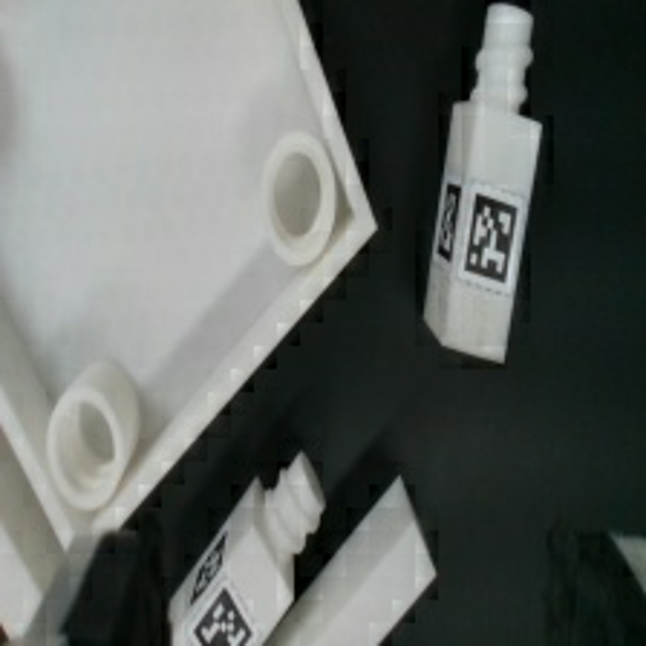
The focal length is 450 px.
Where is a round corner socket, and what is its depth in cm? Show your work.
Position in the image: (298, 186)
Endpoints: (263, 198), (335, 198)
Apparent size = 335 - 263 = 72 px
True size ≈ 3.2 cm
Distance from the camera = focal length * true size / apparent size = 450 * 3.2 / 72 = 20.0 cm
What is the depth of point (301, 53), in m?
0.188
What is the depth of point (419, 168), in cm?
22.9
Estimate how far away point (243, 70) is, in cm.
21.3
